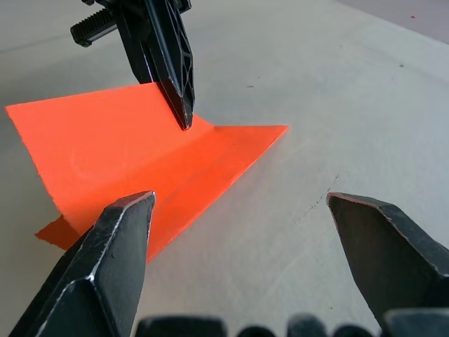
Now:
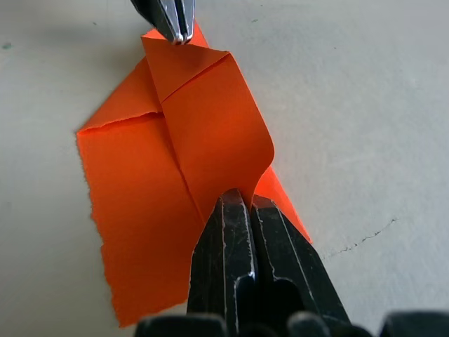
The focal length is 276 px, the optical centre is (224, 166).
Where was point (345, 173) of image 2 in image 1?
[295, 159]
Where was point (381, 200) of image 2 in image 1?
[325, 167]
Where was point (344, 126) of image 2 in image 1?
[284, 128]
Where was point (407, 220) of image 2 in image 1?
[346, 173]
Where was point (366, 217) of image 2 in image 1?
[318, 182]
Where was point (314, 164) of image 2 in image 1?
[273, 162]
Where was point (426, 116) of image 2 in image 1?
[339, 99]
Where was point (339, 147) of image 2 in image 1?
[285, 144]
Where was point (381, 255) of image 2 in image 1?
hidden
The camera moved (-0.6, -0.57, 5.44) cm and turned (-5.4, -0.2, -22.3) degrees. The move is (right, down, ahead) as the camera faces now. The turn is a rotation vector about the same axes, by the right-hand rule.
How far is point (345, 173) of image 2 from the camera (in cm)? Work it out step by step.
Same point in image 1: (295, 159)
Lens distortion: small
With the camera's turn undone = (295, 159) rotated by (5.4, 0.2, 22.3) degrees = (298, 161)
Disparity in x = 298 - 345 = -47 px
Pixels from centre = 298 - 224 = 74 px
Depth = (focal length · move right - pixels from centre · move ahead) / disparity = (276 · (-0.6) - 74 · 5.44) / (-47) = (-165.6 - 402.56) / (-47) = -568.16 / (-47) = 12.1 cm
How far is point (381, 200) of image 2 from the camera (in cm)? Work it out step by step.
Same point in image 1: (325, 167)
Lens distortion: small
With the camera's turn undone = (325, 167) rotated by (5.4, 0.2, 22.3) degrees = (323, 180)
Disparity in x = 323 - 381 = -58 px
Pixels from centre = 323 - 224 = 99 px
Depth = (focal length · move right - pixels from centre · move ahead) / disparity = (276 · (-0.6) - 99 · 5.44) / (-58) = (-165.6 - 538.56) / (-58) = -704.16 / (-58) = 12.1 cm
